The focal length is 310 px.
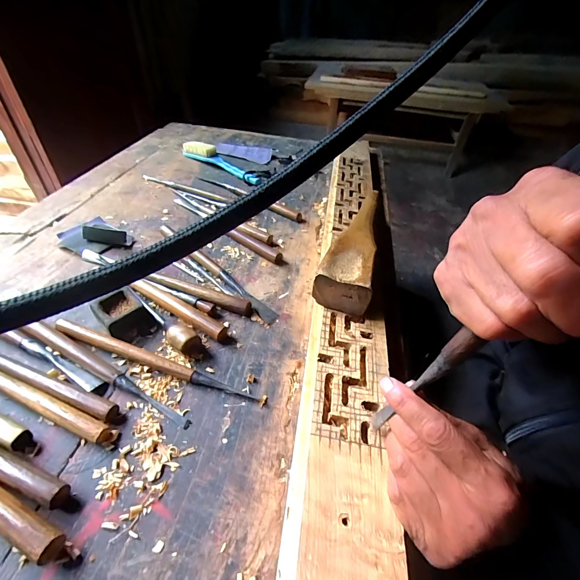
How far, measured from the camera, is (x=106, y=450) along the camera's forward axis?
0.27 meters

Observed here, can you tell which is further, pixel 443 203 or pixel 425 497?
pixel 443 203

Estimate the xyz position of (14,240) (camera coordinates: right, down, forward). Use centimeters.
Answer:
(-41.3, -7.5, 46.5)

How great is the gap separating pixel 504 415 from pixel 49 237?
2.034 ft

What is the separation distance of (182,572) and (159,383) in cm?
15.4

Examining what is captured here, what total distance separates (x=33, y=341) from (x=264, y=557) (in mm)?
304

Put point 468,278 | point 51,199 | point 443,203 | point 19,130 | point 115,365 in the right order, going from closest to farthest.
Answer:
point 468,278
point 115,365
point 51,199
point 19,130
point 443,203

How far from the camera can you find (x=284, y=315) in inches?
15.29

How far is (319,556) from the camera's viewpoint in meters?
0.20

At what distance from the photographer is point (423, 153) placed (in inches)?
84.47

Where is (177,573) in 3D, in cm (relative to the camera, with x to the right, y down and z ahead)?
(-7.8, 19.6, 21.5)

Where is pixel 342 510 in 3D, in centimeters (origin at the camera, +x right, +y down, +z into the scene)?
(3.8, 15.7, 22.0)

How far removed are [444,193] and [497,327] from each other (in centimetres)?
197.9

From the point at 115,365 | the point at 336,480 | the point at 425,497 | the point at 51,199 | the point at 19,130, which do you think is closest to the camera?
the point at 425,497

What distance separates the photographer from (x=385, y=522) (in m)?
0.22

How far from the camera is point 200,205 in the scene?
56.1 cm

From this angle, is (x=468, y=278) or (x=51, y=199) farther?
(x=51, y=199)

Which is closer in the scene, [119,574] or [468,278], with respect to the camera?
[468,278]

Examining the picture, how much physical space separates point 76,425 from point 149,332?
0.12 metres

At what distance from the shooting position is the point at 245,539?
229 millimetres

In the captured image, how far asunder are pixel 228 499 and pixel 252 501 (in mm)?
19

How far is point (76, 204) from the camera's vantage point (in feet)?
1.78

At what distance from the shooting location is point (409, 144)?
204.4 centimetres
